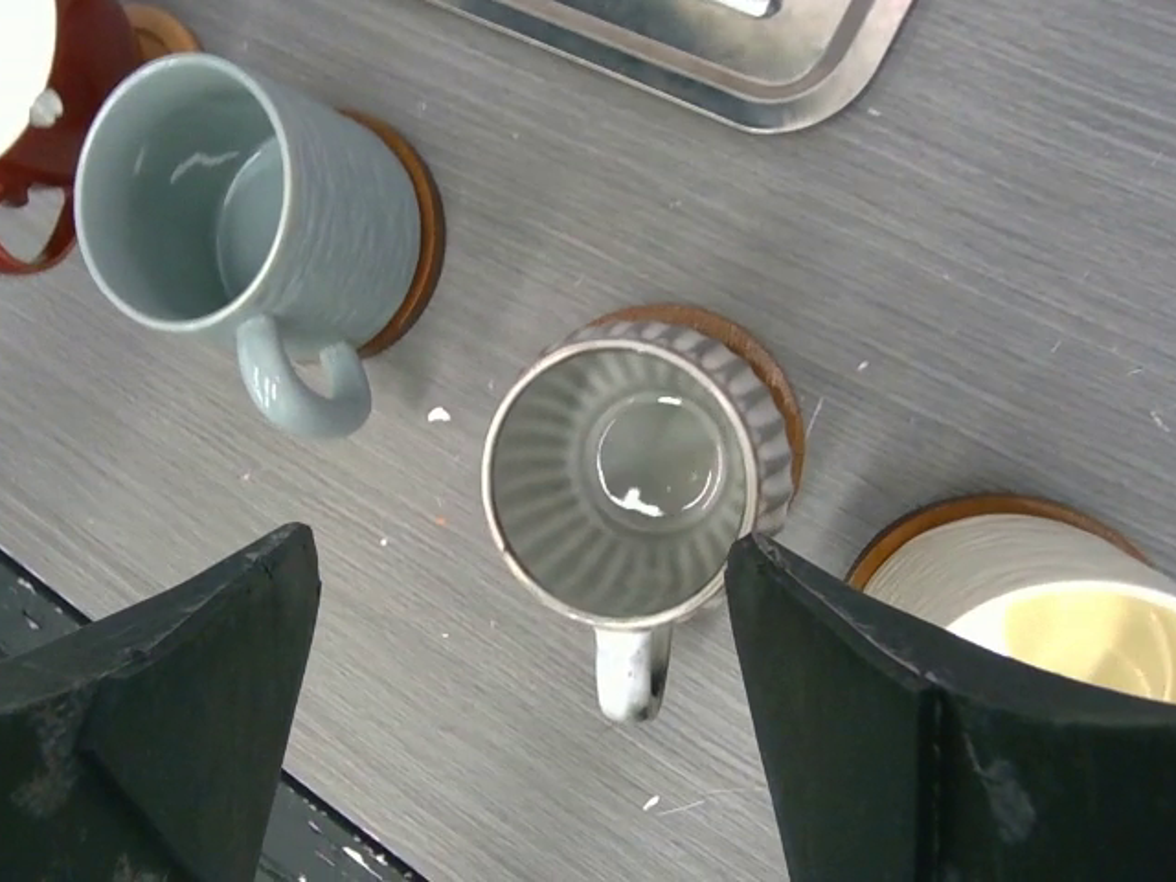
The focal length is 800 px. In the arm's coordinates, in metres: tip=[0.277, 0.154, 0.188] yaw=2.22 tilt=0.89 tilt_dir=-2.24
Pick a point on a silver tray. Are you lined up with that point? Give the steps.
Silver tray: at (765, 63)
Spot straight below the gripper: (644, 492)
Error right in the image ≈ 0.042 m
Error up in the image ≈ 0.159 m
Image right, in the arm's axes = (cos(yaw), sin(yaw)) = (cos(2.22), sin(2.22)) = (-0.605, 0.797)
Image up, in the arm's axes = (-sin(yaw), cos(yaw)) = (-0.797, -0.605)
Move = error right × image right + error up × image up = 0.042 × (-0.605, 0.797) + 0.159 × (-0.797, -0.605) = (-0.152, -0.063) m
Target = tip + move = (0.277, 0.154) + (-0.152, -0.063) = (0.125, 0.091) m
Distance to move = √((-0.152)² + (-0.063)²) = 0.165 m
Lined up (within 0.02 m)? 0.165 ≥ 0.02, so no
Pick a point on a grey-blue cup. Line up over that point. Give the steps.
Grey-blue cup: at (245, 193)
Spot straight below the gripper: (644, 492)
Error right in the image ≈ -0.174 m
Error up in the image ≈ 0.125 m
Image right, in the arm's axes = (cos(yaw), sin(yaw)) = (cos(2.22), sin(2.22)) = (-0.605, 0.797)
Image up, in the arm's axes = (-sin(yaw), cos(yaw)) = (-0.797, -0.605)
Move = error right × image right + error up × image up = -0.174 × (-0.605, 0.797) + 0.125 × (-0.797, -0.605) = (0.006, -0.214) m
Target = tip + move = (0.277, 0.154) + (0.006, -0.214) = (0.283, -0.060) m
Distance to move = √(0.006² + (-0.214)²) = 0.214 m
Lined up before moving (within 0.02 m)? 0.214 ≥ 0.02, so no
